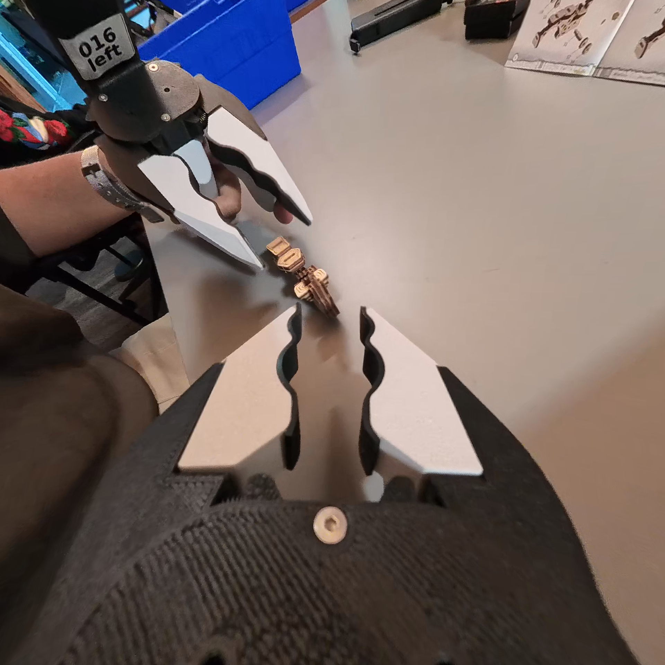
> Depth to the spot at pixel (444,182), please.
23.5 centimetres
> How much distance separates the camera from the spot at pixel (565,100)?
23.6 centimetres
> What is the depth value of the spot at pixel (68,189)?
26.9 centimetres
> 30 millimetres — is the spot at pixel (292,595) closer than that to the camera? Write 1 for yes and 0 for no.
0
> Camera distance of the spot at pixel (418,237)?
21.5 centimetres
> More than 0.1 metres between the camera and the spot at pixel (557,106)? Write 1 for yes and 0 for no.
1
